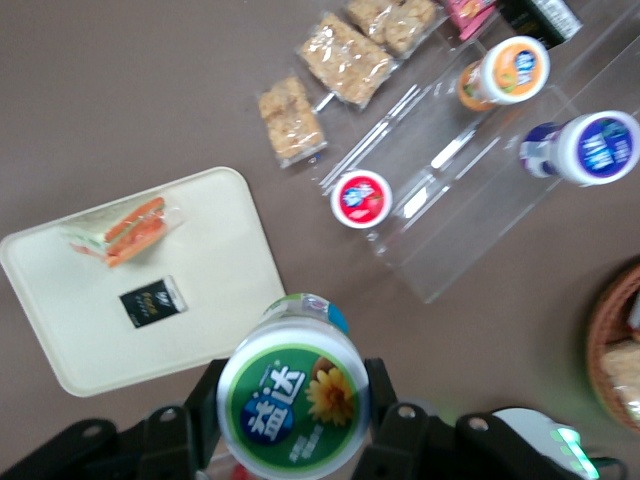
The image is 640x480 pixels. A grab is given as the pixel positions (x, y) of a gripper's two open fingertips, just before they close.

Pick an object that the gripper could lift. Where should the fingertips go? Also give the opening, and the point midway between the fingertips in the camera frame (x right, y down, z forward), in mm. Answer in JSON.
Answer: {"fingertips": [[261, 133], [321, 108]], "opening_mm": 82, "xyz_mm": [-42, -151, 487]}

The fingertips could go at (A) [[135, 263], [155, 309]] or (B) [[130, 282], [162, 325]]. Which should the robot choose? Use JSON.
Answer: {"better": "B", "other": "finger_hits_object"}

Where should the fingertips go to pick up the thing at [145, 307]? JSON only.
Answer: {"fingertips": [[142, 277], [165, 324]]}

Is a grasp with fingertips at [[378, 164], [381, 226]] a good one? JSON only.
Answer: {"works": true}

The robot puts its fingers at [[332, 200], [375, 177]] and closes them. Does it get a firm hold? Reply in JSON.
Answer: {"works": false, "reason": "finger_hits_object"}

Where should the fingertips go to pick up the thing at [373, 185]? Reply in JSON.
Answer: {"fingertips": [[329, 219], [389, 174]]}

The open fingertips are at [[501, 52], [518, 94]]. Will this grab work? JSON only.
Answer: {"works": false, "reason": "too_narrow"}

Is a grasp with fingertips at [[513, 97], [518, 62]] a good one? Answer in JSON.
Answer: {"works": false, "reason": "too_narrow"}

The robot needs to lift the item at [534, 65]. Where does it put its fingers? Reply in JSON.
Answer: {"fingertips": [[485, 40], [516, 115]]}

